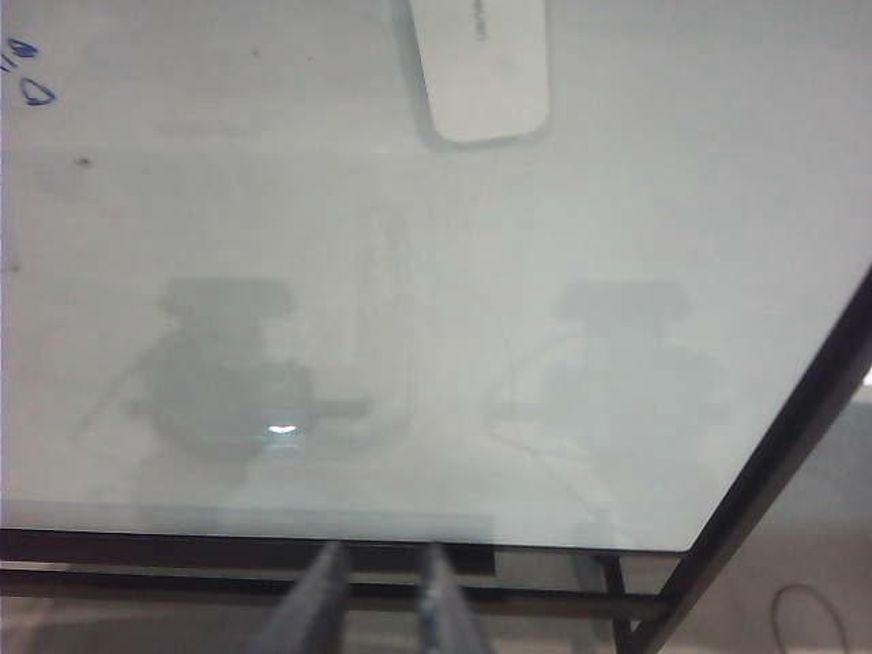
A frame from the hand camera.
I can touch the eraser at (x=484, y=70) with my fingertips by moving 2.4 centimeters right, 2.4 centimeters up and 29.3 centimeters forward.
